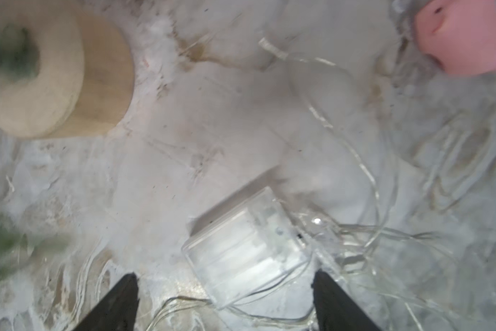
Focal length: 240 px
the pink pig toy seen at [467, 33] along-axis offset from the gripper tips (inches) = 2.8
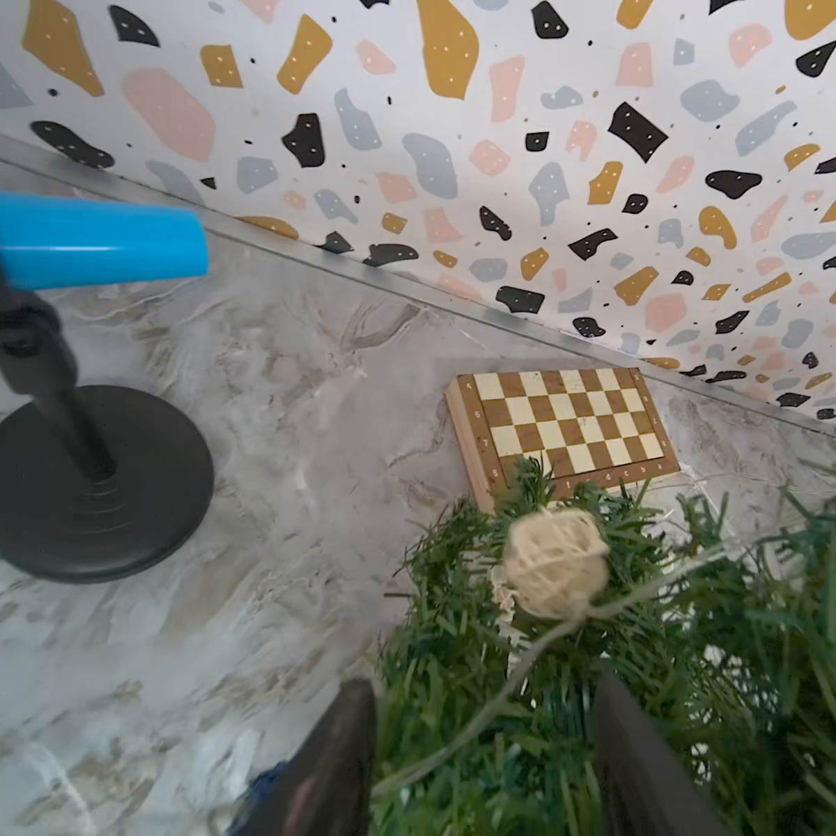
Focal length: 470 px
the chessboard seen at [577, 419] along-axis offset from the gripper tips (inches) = 13.8
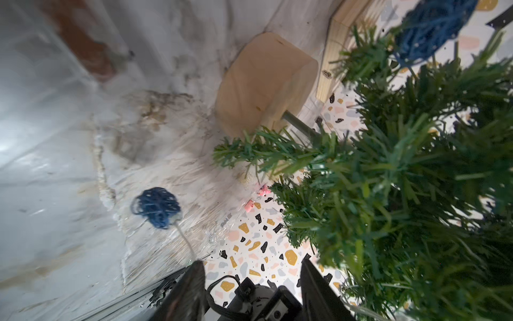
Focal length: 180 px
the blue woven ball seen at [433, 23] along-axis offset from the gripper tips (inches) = 1.5
